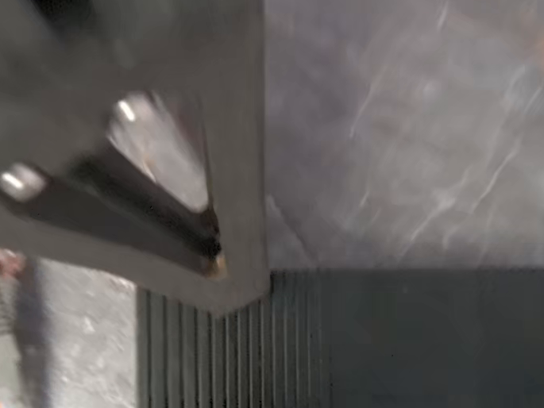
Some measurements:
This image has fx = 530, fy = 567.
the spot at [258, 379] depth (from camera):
13.3 centimeters.
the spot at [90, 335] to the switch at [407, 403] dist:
9.4 centimeters.
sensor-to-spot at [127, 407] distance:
15.6 centimeters.
